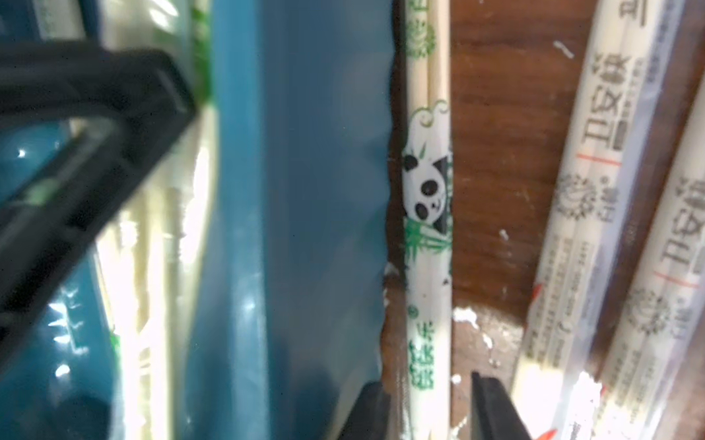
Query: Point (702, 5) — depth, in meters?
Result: About 0.076 meters.
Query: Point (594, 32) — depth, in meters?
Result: About 0.086 meters.
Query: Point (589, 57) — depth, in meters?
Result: About 0.087 meters.
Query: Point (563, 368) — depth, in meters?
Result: About 0.110 meters.
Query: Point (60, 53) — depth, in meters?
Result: About 0.081 meters.
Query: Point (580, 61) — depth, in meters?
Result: About 0.090 meters.
